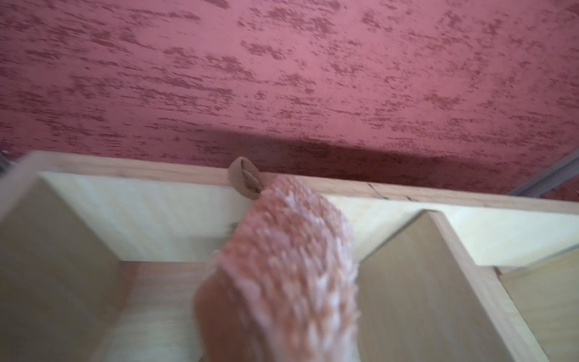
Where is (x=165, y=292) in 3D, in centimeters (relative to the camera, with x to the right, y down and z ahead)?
(-9.6, 8.3, 15.9)

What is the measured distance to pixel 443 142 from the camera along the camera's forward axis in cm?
42.7

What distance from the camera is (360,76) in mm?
305

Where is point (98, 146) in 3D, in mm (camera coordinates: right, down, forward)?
(-334, -54, 358)

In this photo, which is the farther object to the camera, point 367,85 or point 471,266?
point 367,85

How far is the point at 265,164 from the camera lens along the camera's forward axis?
42.7 centimetres

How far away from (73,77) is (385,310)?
1.434ft

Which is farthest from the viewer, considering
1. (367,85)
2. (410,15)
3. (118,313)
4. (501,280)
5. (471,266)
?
(367,85)

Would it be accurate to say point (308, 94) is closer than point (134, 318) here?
No

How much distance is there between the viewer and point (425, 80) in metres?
0.319

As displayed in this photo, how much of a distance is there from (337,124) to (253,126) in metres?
0.150

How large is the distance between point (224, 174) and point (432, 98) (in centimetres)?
39.1

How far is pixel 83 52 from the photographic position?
253mm

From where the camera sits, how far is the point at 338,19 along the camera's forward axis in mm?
250

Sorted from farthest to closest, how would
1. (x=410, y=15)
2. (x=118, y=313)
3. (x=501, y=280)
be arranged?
(x=410, y=15) → (x=501, y=280) → (x=118, y=313)

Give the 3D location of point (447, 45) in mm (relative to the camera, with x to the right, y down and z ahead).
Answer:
(224, -176, 282)

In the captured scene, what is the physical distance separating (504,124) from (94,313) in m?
0.644

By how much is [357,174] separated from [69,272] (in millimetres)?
468

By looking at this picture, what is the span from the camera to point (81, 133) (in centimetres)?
33.5

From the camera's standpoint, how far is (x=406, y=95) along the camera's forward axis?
1.100 ft

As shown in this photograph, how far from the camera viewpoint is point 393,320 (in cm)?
13.4

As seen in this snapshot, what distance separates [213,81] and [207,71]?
0.015 m
